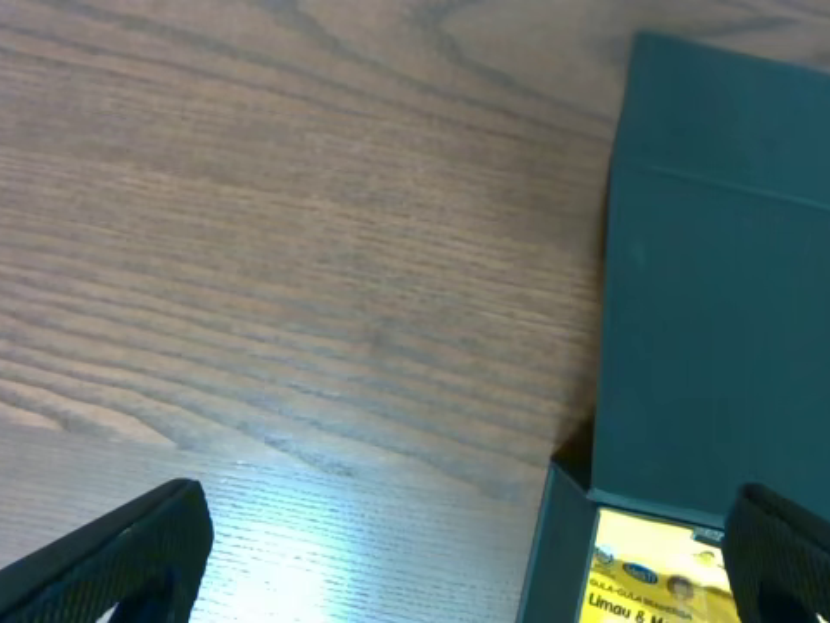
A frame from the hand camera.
Tell me the distance from the viewpoint to the dark green matte rectangular box located at (806, 372). Measure in centimetres. Just the number. Answer: 25.4
For the dark green matte rectangular box located at (806, 372), what's the left/right correction for the gripper, in centimetres? Just the number. Positive means right. Answer: 15.7
